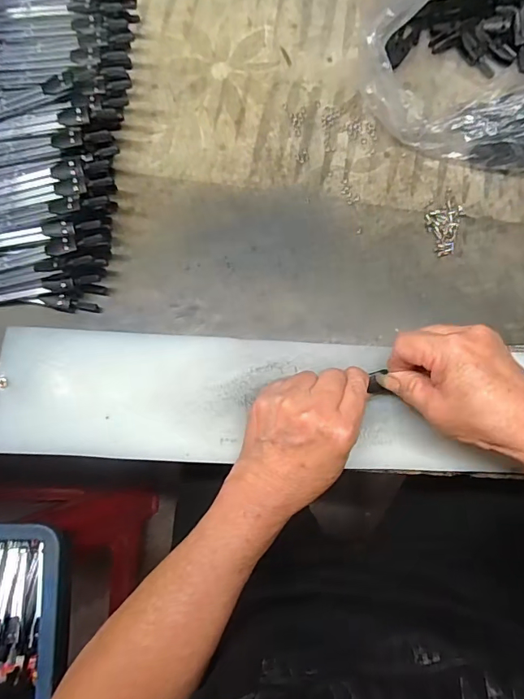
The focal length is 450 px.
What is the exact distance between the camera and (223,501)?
0.961 feet

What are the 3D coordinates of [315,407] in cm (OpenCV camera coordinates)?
(3.4, 3.8, 27.5)

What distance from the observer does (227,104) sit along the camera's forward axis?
403 mm

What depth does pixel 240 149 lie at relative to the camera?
15.54 inches

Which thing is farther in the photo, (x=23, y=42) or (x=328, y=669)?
(x=23, y=42)

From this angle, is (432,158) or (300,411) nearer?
(300,411)

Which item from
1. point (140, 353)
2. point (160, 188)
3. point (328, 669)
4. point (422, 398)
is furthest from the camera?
point (160, 188)

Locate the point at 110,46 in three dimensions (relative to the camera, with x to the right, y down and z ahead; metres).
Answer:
(-0.110, -0.220, 0.381)

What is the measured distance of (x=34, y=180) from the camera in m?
0.352

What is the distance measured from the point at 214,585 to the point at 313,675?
0.079 meters

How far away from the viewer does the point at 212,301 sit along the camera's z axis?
364mm

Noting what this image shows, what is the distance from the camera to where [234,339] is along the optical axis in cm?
34.6

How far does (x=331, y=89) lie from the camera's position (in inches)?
15.88

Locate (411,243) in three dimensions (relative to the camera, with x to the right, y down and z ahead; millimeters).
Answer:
(123, -82, 374)

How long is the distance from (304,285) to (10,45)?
11.28 inches

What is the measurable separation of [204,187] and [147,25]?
14.4 cm

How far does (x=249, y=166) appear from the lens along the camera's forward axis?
0.392 metres

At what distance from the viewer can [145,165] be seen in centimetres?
39.2

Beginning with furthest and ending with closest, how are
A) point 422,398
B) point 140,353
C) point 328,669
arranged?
point 140,353 > point 422,398 > point 328,669

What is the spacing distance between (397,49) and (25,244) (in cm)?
33.2

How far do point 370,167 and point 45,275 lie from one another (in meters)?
0.265

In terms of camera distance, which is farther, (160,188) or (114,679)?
(160,188)

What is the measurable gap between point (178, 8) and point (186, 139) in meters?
0.114
